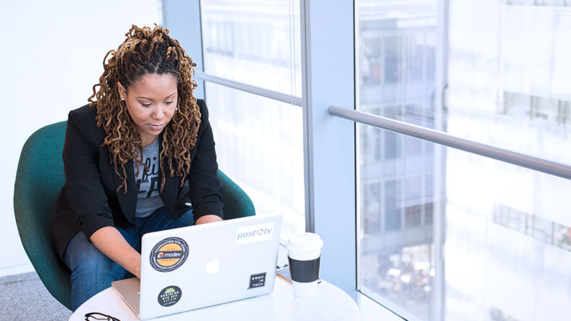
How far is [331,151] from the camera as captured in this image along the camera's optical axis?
209 cm

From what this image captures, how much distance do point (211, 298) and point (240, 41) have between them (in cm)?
216

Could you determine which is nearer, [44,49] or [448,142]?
[448,142]

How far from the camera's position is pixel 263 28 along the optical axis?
298 centimetres

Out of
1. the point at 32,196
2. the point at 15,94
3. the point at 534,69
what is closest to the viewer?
the point at 534,69

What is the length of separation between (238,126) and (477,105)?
1842 millimetres

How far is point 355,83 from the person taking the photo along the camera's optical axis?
2.10m

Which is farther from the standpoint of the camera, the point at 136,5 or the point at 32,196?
the point at 136,5

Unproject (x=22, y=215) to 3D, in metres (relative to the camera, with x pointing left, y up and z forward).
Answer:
(0.80, -0.17, 1.74)

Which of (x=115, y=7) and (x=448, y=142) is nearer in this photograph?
(x=448, y=142)

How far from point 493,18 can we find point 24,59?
86.2 inches

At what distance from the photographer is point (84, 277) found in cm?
156

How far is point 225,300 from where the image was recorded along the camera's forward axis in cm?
128

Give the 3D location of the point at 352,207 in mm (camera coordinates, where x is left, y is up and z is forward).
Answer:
(-255, -180, 2186)

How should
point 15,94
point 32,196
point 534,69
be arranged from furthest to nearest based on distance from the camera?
point 15,94
point 32,196
point 534,69

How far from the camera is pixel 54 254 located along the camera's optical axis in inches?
69.0

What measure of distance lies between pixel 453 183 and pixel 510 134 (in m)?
0.28

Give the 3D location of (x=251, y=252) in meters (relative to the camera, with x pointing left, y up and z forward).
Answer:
(0.08, -0.20, 1.26)

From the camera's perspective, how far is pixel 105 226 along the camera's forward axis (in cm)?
156

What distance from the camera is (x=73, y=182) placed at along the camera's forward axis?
5.23ft

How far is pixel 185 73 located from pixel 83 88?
1462 mm

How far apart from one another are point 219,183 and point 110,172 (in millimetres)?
333

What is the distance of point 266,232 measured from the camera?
49.8 inches
